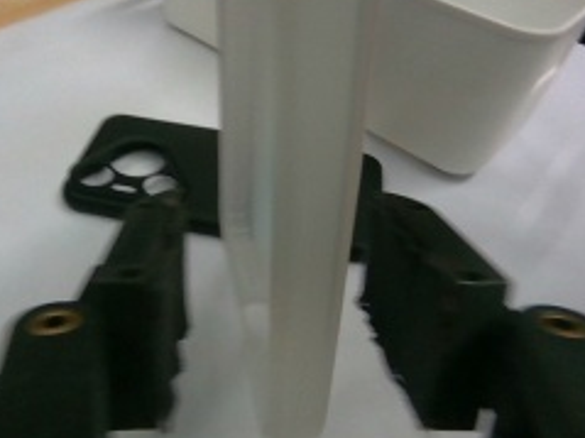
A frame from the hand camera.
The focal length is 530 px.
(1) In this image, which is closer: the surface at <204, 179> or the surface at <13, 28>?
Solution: surface at <204, 179>
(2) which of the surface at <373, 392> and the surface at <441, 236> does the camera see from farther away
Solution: surface at <373, 392>
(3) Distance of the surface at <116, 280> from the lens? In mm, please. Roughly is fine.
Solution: 74
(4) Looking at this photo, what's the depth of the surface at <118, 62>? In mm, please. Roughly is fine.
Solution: 364
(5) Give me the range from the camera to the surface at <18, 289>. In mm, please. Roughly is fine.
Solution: 224
